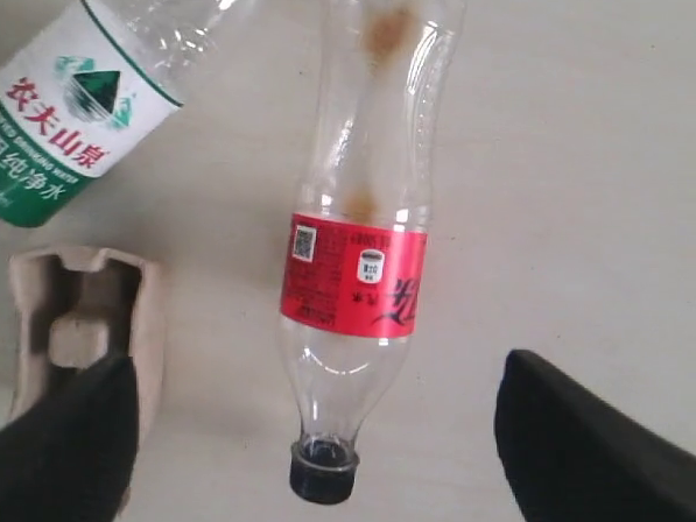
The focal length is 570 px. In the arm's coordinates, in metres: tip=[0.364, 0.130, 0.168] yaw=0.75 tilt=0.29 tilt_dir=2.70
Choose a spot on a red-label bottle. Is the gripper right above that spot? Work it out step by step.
Red-label bottle: at (352, 287)
Where the gripper would land: (344, 295)
Error right in the image ≈ 0.003 m
Error up in the image ≈ 0.004 m
Image right, in the arm's axes = (cos(yaw), sin(yaw)) = (cos(0.75), sin(0.75)) = (0.732, 0.682)
Image up, in the arm's axes = (-sin(yaw), cos(yaw)) = (-0.682, 0.732)
Move = error right · image right + error up · image up = 0.003 · (0.732, 0.682) + 0.004 · (-0.682, 0.732) = (-0.001, 0.005) m
Target = tip + move = (0.364, 0.130) + (-0.001, 0.005) = (0.363, 0.135) m
Length of the move = √((-0.001)² + 0.005²) = 0.005 m
Lined up (within 0.02 m)? 0.005 < 0.02, so yes
